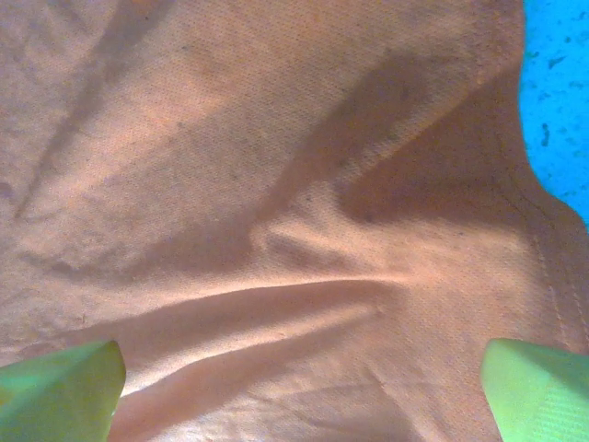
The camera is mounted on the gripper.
Relative to the gripper's fingertips, the cloth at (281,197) is positioned 0.8 cm to the left, 1.4 cm up and 7.7 cm forward.
